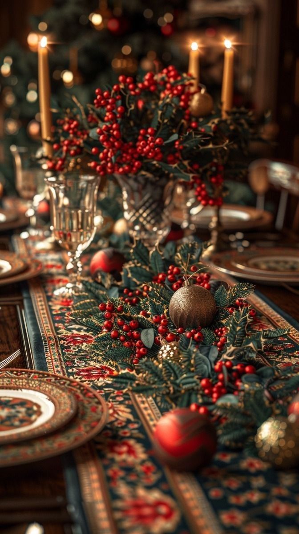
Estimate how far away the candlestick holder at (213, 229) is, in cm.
170.4
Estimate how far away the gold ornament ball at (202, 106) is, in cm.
145.6
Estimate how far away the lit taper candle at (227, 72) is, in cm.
168.0
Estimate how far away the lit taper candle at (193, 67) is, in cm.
175.6
